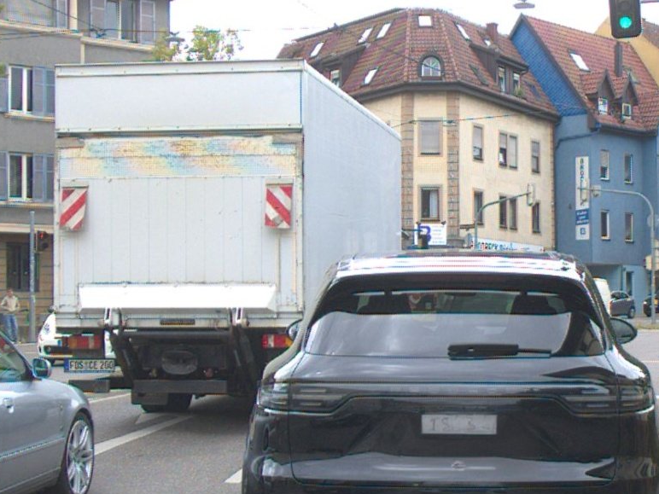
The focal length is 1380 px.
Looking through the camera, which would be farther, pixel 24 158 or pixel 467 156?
pixel 467 156

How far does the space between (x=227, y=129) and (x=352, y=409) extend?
8092 mm

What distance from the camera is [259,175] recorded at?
13.5 m

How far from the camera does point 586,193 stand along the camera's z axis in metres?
63.0

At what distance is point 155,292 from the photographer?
44.8 feet

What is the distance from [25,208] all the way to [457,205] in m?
23.3

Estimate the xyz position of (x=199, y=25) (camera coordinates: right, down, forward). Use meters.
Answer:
(-5.03, -8.21, 54.41)

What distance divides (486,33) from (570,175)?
906 cm

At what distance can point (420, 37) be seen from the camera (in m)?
72.1

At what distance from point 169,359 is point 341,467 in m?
8.26

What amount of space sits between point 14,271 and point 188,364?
47019 millimetres

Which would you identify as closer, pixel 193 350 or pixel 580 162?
pixel 193 350

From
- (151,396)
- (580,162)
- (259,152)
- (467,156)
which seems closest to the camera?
(259,152)

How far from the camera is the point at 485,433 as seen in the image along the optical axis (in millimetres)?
5676

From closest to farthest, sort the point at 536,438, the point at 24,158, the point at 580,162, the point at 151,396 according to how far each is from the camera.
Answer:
the point at 536,438
the point at 151,396
the point at 24,158
the point at 580,162

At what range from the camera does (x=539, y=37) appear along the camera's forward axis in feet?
261

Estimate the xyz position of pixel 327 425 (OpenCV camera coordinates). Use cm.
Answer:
(-1, 74, 599)

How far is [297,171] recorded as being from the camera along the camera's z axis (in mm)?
13431

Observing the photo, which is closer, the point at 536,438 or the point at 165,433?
the point at 536,438

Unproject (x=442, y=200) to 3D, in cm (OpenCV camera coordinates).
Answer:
(568, -219, 6898)

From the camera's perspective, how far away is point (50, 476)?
29.2 ft

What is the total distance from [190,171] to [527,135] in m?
63.7

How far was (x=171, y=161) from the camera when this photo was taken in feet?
44.9
